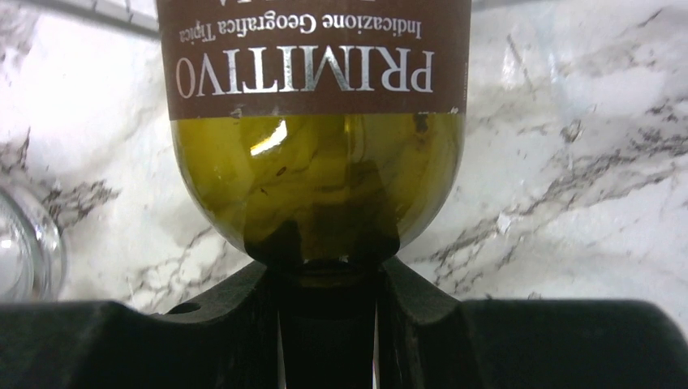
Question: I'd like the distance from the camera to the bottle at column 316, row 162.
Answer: 0.074m or so.

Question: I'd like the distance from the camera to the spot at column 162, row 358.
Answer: 0.047m or so.

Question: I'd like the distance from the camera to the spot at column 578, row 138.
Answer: 0.136m or so.

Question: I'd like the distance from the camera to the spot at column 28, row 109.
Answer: 0.180m or so.

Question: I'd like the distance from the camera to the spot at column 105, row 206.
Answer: 0.183m or so.

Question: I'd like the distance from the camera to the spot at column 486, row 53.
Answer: 0.136m or so.

